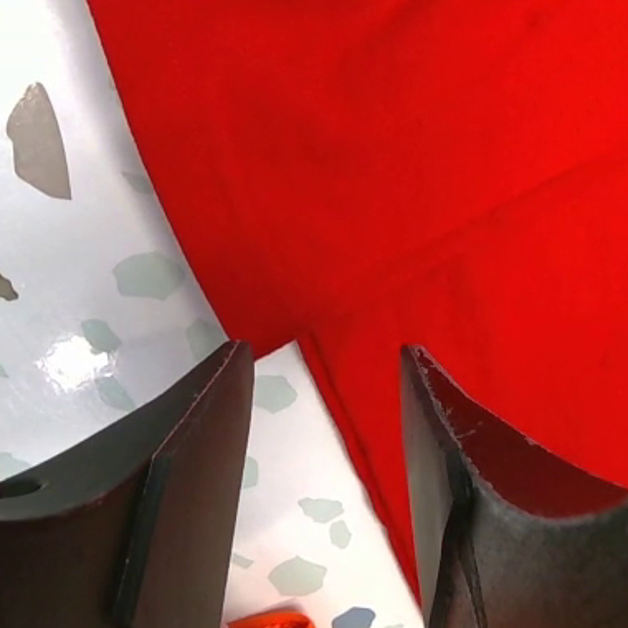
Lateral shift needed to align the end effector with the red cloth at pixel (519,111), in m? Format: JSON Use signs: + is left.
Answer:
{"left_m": -0.056}
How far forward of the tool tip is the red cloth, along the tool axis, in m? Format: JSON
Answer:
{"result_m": 0.075}
